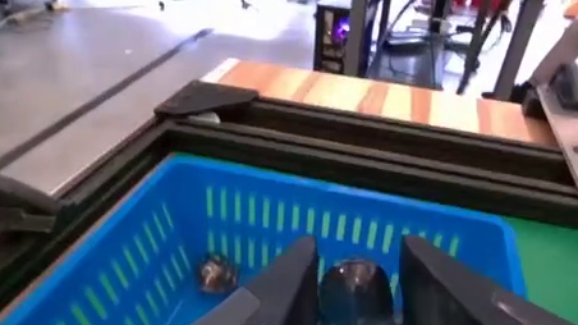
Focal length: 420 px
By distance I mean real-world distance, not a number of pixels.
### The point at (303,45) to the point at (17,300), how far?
About 270 cm.

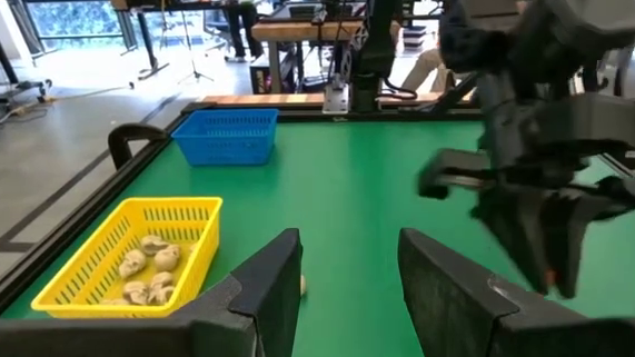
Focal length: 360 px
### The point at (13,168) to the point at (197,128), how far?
About 240 cm.

